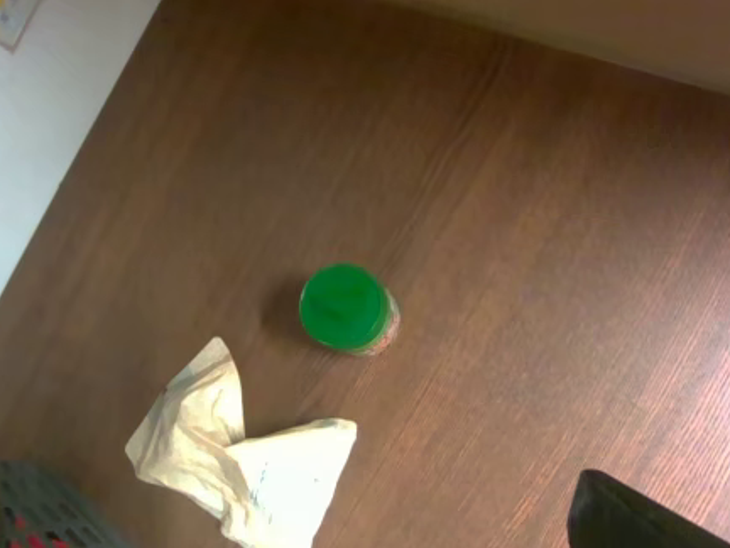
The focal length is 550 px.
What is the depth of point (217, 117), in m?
0.604
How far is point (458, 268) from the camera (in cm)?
47.8
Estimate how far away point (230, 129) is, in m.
0.594
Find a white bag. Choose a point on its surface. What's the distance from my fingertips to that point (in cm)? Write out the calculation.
Where the fingertips would meet: at (289, 501), depth ≈ 9.5 cm
White bag: at (259, 481), depth ≈ 45.4 cm
Ahead = object depth − fingertip depth = 45.4 − 9.5 = 35.9 cm
Right of the fingertips ≈ -2.6 cm
Down from the fingertips ≈ 11.6 cm
Total distance = √(ahead² + right² + down²) = √(35.9² + (-2.6)² + 11.6²) = 37.8 cm
